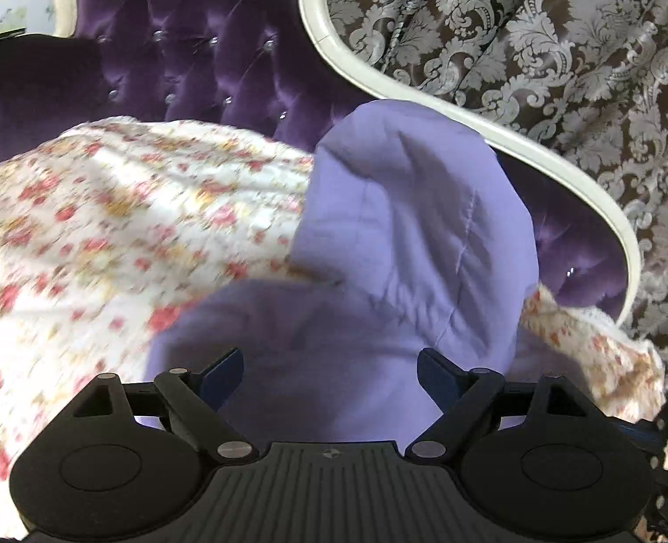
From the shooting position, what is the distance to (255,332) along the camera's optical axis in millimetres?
190

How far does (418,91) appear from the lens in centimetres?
44.5

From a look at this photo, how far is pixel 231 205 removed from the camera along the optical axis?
31.1 centimetres

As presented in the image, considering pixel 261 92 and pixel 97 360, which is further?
pixel 261 92

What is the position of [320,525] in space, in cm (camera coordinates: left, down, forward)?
(0.2, 4.0, 4.0)

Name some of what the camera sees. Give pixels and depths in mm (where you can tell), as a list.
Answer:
- lavender garment [405,247]
- floral sheet [114,230]: 229 mm
- patterned curtain [554,62]: 316 mm
- purple tufted sofa [229,62]: 428 mm

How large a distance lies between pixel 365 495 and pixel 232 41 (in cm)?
56.6

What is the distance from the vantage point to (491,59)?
372 mm

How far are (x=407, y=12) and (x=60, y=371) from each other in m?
0.57

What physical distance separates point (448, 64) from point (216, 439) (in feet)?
1.78

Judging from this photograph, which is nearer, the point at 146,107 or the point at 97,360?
the point at 97,360

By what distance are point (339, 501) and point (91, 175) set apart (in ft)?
1.19

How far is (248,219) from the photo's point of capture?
0.32 metres

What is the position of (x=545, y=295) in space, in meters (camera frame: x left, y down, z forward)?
(-0.347, 0.037, 0.458)

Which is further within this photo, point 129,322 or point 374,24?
point 374,24

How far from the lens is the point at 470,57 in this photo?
0.39 meters

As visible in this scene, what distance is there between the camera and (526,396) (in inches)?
3.17

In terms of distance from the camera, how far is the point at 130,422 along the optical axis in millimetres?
61
